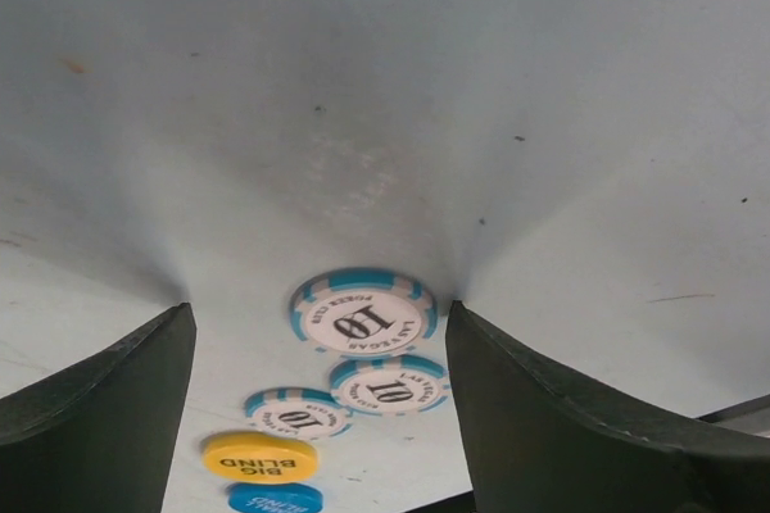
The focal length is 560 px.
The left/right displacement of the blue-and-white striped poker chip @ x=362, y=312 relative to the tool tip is 1.2 cm to the right.
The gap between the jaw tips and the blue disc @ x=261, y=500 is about 17.5 cm.
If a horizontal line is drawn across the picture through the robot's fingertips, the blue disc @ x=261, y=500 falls below it.
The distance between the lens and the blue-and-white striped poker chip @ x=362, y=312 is 15.0 cm.
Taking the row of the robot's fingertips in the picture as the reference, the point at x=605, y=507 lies below it.
